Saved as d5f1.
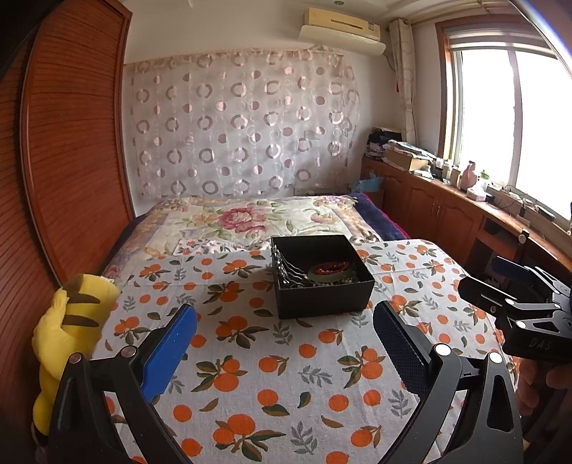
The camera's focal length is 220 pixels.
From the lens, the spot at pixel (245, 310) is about 0.296 m away.
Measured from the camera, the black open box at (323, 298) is 0.269 m away.
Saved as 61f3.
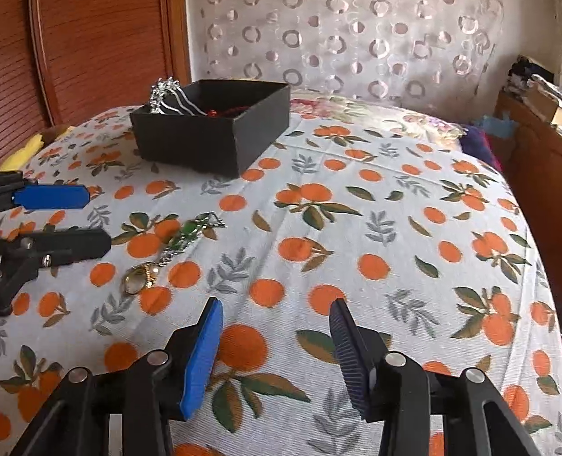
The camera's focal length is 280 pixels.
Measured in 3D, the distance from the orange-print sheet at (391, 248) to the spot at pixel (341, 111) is 1.085 m.
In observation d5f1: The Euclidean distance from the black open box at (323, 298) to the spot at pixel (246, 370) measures 0.129 m.
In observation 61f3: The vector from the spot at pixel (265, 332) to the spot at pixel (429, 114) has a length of 2.167 m.
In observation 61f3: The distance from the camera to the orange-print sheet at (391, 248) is 0.182 m.
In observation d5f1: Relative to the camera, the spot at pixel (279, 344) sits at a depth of 0.249 m.
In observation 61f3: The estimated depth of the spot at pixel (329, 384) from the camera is 0.117 m.
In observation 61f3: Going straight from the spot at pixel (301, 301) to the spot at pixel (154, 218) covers 0.131 m.
